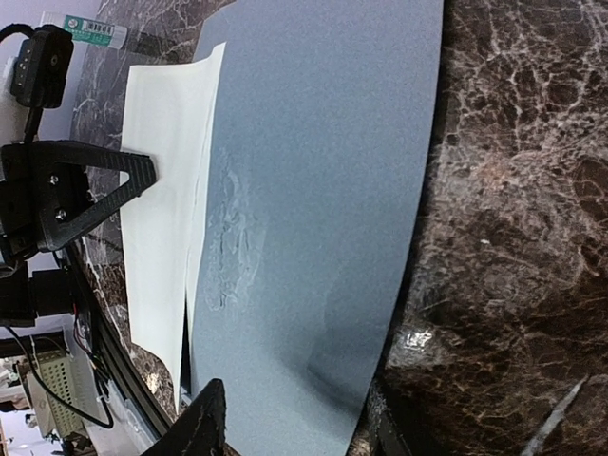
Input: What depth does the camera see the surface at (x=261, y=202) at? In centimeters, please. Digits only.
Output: 12.0
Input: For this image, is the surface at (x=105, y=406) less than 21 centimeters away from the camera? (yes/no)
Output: No
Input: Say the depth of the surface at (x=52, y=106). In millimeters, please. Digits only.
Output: 162
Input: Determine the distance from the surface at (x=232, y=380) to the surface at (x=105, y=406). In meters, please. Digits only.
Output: 0.330
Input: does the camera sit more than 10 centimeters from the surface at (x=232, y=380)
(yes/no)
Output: Yes
